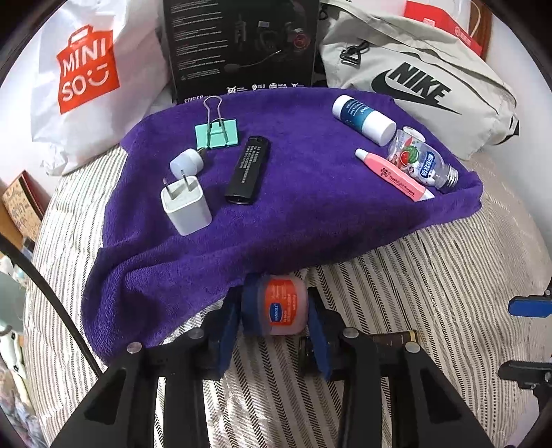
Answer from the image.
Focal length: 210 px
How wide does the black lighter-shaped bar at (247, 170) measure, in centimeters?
2.3 cm
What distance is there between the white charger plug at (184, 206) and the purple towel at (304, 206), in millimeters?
84 mm
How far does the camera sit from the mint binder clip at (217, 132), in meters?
0.184 m
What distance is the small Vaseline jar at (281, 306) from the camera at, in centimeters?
10.4 cm
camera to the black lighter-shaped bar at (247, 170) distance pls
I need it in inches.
6.2 in
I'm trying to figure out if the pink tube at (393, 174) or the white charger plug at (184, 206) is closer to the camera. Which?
the white charger plug
